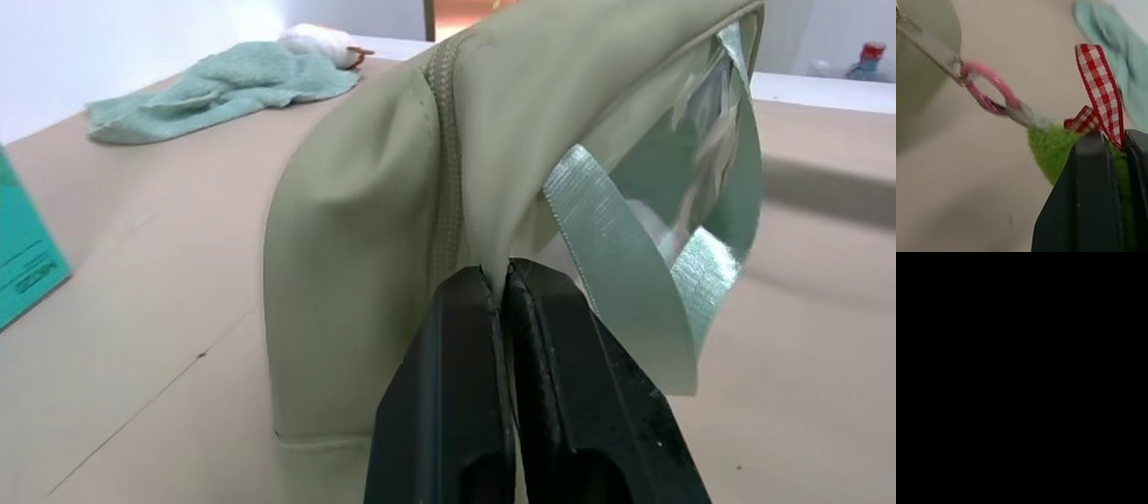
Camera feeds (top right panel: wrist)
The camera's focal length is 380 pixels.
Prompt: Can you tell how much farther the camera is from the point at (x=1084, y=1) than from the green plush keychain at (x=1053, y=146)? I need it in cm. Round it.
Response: 46 cm.

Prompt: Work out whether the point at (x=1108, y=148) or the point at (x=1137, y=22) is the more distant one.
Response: The point at (x=1137, y=22).

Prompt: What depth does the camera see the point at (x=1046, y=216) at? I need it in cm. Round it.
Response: 7 cm.

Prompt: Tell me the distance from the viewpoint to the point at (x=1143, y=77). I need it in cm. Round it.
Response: 51 cm.

